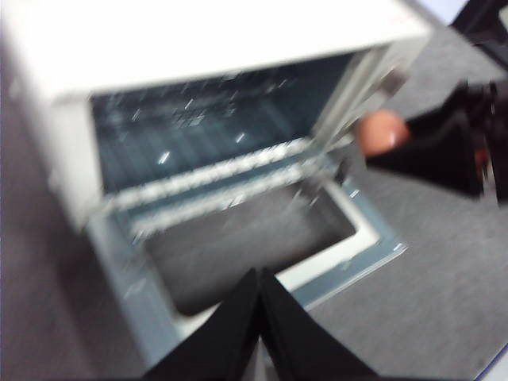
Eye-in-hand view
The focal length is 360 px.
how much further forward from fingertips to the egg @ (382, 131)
8.9 in
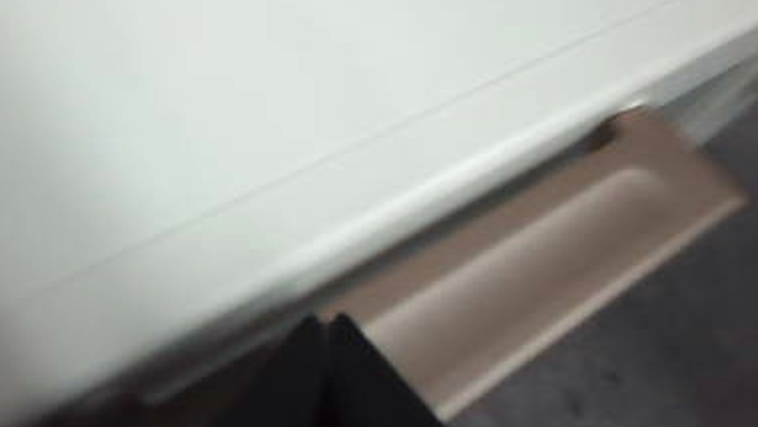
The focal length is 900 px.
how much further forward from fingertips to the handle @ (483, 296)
0.9 in
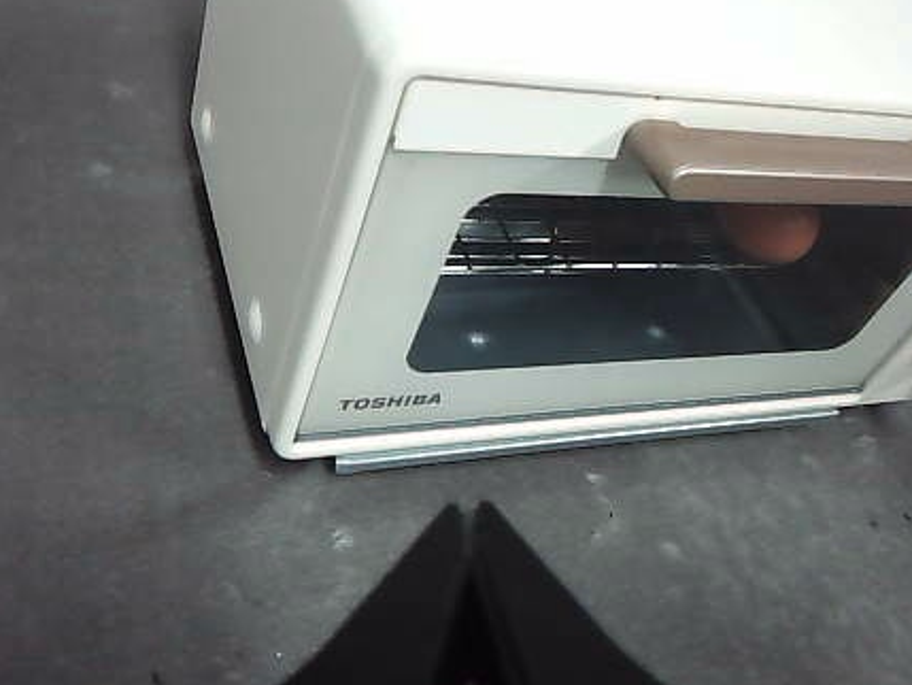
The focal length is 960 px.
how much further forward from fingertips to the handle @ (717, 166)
6.6 in
